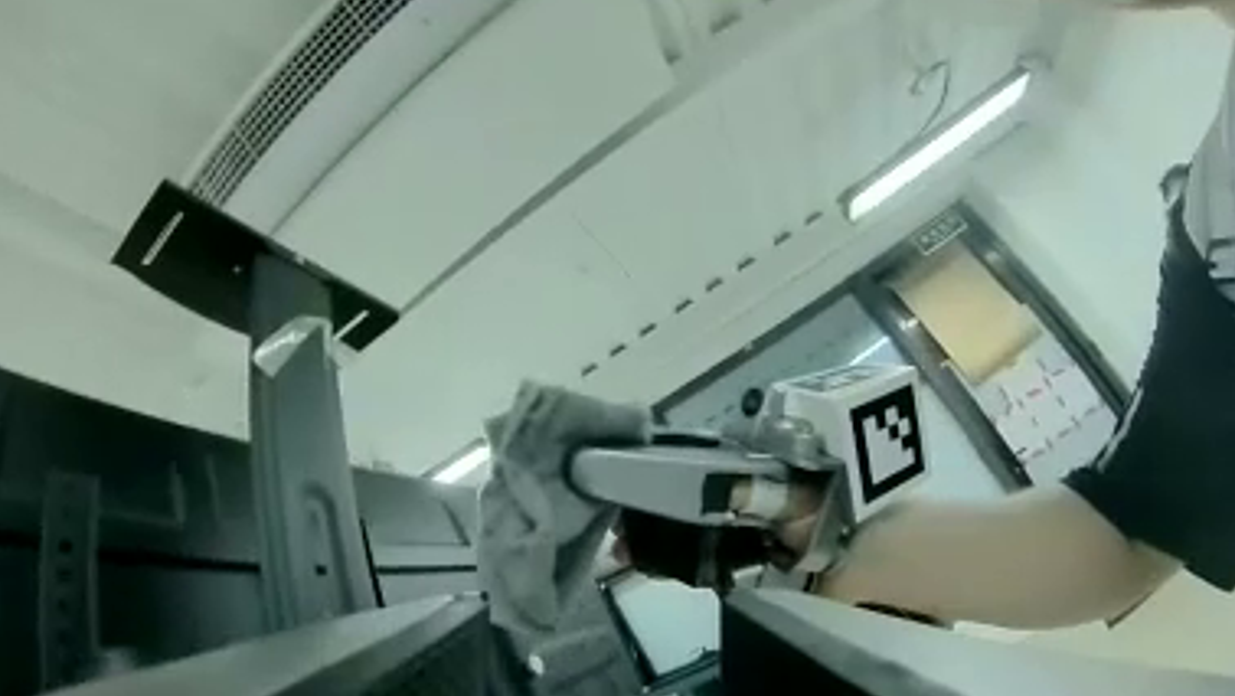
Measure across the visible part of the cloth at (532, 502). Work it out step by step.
Actual size ≈ 6.0 cm
Endpoints: (486, 485), (605, 530)
Size in the image = √((605 - 486)² + (530 - 485)²) = 127 px
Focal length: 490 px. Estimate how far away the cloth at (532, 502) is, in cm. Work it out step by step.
Depth = focal length × actual size / size in the image = 490 × 6.0 / 127 = 23.1 cm
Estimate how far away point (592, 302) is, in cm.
265.7
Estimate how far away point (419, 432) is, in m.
2.998
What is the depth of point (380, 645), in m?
0.081
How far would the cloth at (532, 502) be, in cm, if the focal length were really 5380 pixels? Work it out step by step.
Depth = focal length × actual size / size in the image = 5380 × 6.0 / 127 = 254.2 cm
